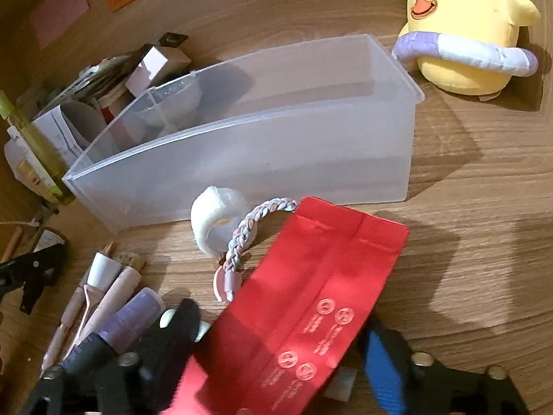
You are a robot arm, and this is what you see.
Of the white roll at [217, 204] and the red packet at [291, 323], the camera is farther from the white roll.
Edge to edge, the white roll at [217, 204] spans 2.9 cm.
